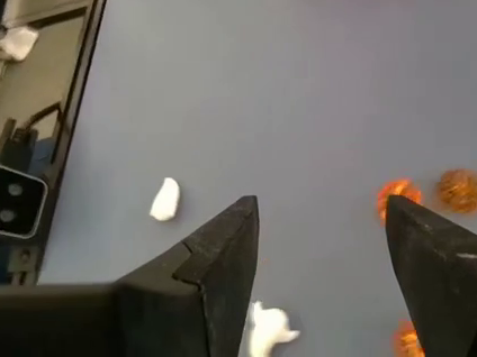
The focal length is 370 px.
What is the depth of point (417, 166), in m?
0.205
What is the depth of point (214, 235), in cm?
7.8
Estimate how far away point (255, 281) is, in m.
0.206
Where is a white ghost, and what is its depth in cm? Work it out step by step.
Location: (271, 332)
Edge pixels: (252, 329), (298, 332)
Size in pixels = √((298 − 252)² + (332 − 329)²) = 46 px
Real size ≈ 2.4 cm
Depth = focal length × real size ÷ size in pixels = 370 × 2.4 ÷ 46 = 19.3 cm
